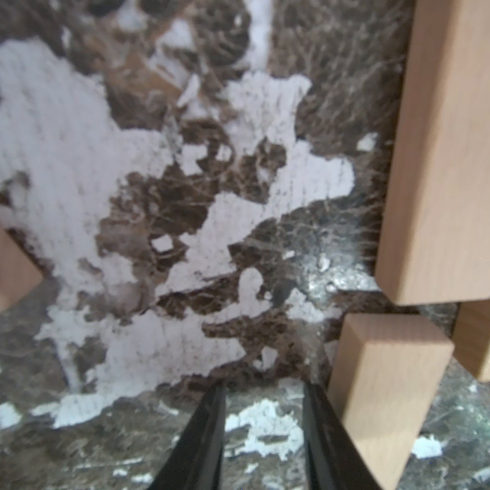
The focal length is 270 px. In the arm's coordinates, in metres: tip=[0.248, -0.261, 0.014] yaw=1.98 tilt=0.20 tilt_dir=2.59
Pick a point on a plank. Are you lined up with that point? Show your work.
Plank: pixel (394, 354)
Spot straight below the gripper: (266, 392)
Gap right in the image ≈ 0.035 m
Gap up in the image ≈ 0.024 m
Image right, in the arm's axes = (cos(yaw), sin(yaw)) = (cos(1.98), sin(1.98)) = (-0.398, 0.917)
Image up, in the arm's axes = (-sin(yaw), cos(yaw)) = (-0.917, -0.398)
Move = gap right × image right + gap up × image up = 0.035 × (-0.398, 0.917) + 0.024 × (-0.917, -0.398) = (-0.036, 0.023) m
New position = tip + move = (0.248, -0.261) + (-0.036, 0.023) = (0.212, -0.238) m
Distance to move = √((-0.036)² + 0.023²) = 0.043 m
Lined up (within 0.02 m)? 0.043 ≥ 0.02, so no
